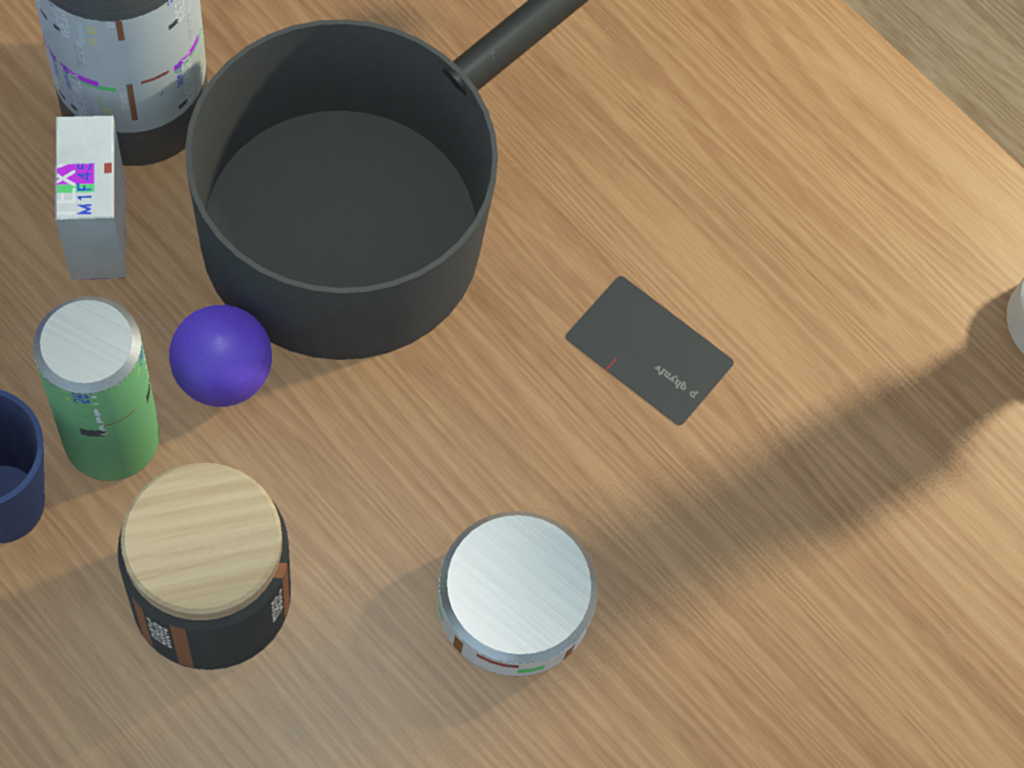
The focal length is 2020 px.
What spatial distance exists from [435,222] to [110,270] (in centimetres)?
19.0

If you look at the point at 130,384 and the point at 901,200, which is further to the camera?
the point at 901,200

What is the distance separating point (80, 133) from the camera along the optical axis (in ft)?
3.65

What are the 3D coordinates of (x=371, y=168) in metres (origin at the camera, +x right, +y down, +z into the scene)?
(-0.084, -0.128, 1.202)

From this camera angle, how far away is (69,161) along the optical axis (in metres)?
1.10

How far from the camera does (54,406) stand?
1033 mm

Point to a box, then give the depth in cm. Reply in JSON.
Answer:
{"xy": [90, 197], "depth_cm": 109.7}

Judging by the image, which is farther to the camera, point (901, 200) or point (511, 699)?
point (901, 200)

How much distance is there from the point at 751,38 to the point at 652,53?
6.5cm

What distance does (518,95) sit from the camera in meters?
1.24

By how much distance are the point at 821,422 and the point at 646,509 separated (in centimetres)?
11.8

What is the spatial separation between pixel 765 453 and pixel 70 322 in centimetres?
40.1

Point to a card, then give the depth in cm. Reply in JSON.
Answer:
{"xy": [650, 350], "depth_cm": 117.5}

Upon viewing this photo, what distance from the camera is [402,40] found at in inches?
44.76

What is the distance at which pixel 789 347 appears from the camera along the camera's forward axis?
46.63 inches

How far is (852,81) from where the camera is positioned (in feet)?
4.13

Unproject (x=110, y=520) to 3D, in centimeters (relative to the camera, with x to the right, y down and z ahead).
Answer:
(-22.0, 7.5, 110.8)

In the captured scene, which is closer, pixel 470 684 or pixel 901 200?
pixel 470 684

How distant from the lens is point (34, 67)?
1.21m
